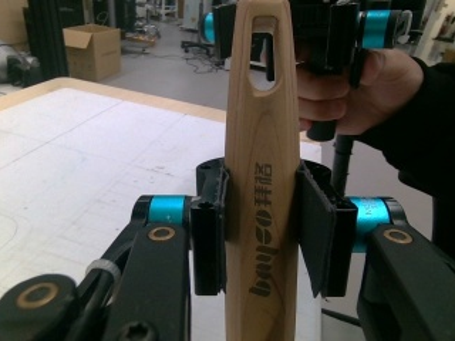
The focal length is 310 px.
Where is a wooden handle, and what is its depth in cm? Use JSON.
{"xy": [260, 176], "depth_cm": 8.3}
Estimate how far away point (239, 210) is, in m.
0.09
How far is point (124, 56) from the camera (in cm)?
321.4
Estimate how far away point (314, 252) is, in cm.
7.9
